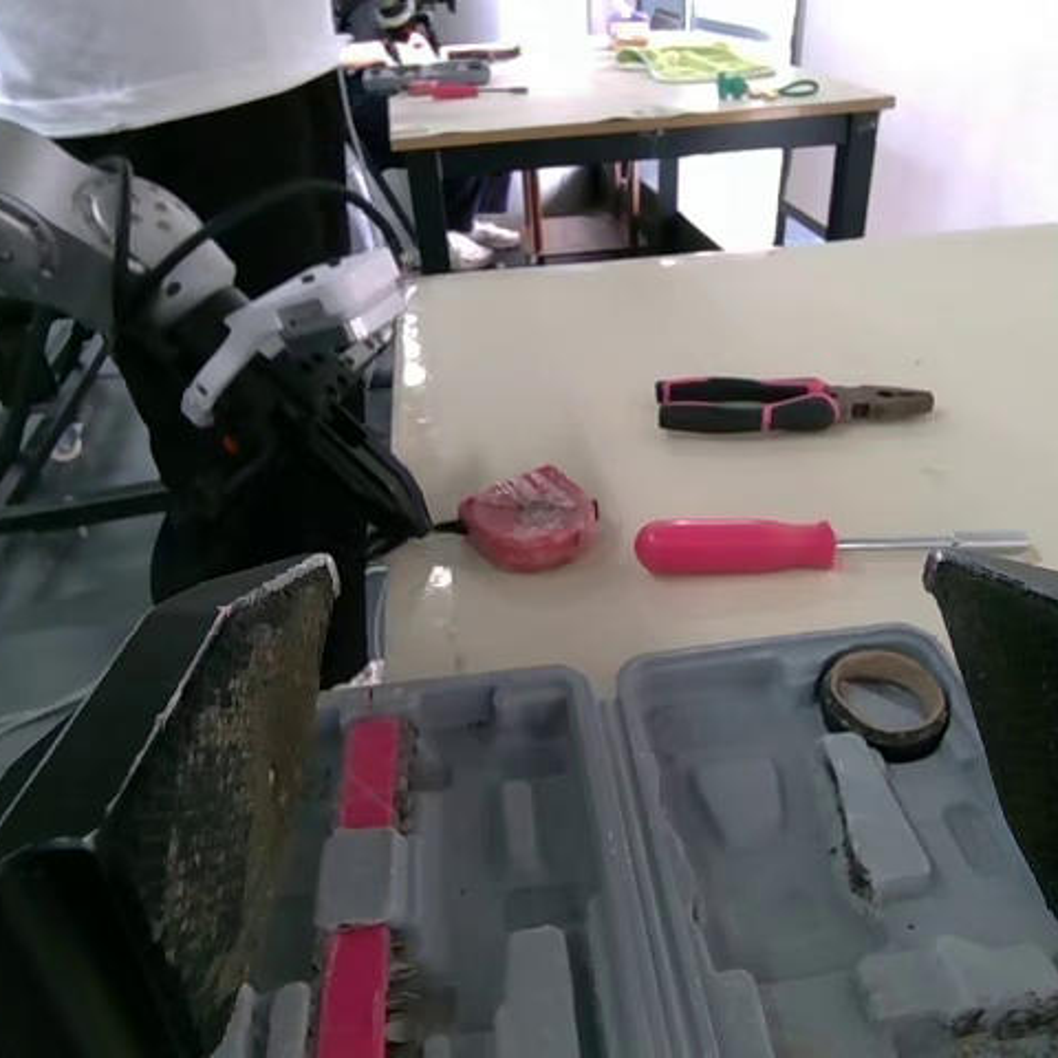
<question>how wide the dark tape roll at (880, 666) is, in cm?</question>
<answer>4.2 cm</answer>
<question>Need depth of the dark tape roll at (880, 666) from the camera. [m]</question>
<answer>0.303 m</answer>
